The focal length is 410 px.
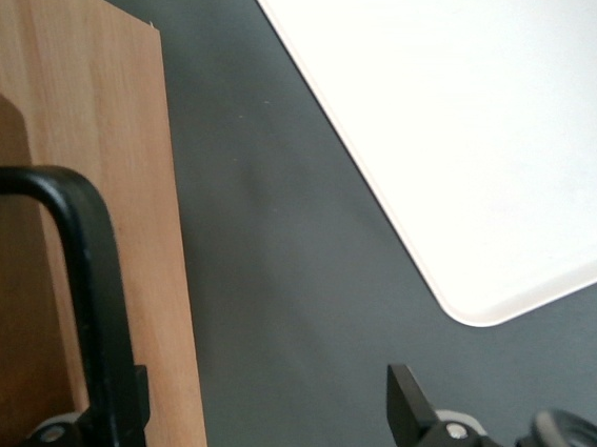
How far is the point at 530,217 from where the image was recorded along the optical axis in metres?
0.32

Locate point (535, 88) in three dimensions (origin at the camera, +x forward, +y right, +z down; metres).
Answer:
(0.306, 0.176, -0.100)

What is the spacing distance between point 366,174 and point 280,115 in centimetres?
9.0

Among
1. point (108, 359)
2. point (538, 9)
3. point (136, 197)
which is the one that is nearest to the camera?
point (108, 359)

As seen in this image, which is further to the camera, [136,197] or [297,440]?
[297,440]

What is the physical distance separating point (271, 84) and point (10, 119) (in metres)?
0.26

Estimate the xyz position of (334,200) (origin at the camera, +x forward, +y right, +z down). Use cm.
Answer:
(35.7, 3.1, -2.0)

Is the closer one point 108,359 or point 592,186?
point 108,359

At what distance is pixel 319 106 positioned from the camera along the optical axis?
1.131 ft

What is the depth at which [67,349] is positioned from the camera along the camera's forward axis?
0.13 m

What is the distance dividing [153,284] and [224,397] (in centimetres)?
28.3

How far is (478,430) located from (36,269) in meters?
0.13

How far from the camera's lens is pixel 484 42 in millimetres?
307

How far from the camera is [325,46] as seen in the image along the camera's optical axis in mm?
332

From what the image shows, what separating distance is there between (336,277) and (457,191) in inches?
4.97

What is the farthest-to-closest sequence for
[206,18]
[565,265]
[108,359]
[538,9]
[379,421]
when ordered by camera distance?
[379,421], [206,18], [565,265], [538,9], [108,359]

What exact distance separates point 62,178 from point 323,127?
0.27 meters

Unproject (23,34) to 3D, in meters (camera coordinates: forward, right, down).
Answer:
(0.123, -0.085, -0.059)

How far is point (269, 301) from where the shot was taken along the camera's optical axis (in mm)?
390

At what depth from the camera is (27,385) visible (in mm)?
115

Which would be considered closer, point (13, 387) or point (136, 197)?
point (13, 387)

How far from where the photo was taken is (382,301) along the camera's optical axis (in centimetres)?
36.4

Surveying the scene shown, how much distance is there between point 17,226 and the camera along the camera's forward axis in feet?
0.38
